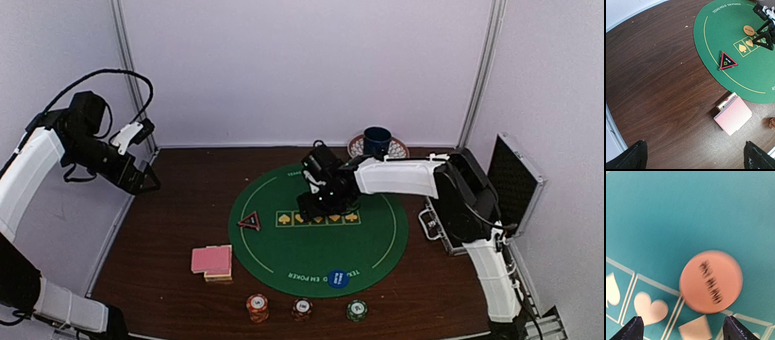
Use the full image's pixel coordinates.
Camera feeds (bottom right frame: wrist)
- The orange button disc at x=711, y=282 — depth? I need it in centimetres.
- The camera is 10.3 cm from the orange button disc at x=711, y=282.
- Estimate the camera's range to pixel x=663, y=293. I need it in centimetres.
- Around 10.7 cm.
- Pixel x=685, y=211 to the orange button disc at x=711, y=282, how far? I need it in centimetres.
- Roughly 6.3 cm in a straight line.
- At what distance from the camera does pixel x=761, y=318 appear? I need it in centimetres.
- Approximately 10.2 cm.
- What's the distance to pixel x=685, y=211 from the camera position? I need it in centimetres.
- 11.3 cm or so.
